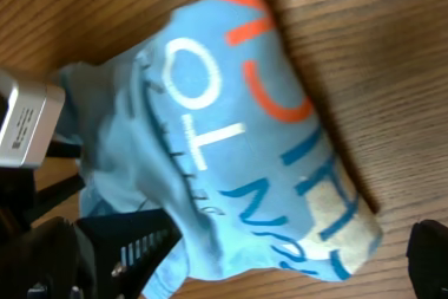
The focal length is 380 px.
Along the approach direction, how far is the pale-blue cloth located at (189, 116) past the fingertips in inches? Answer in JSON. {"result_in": 5.7}
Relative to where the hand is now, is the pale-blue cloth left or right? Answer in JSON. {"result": "left"}
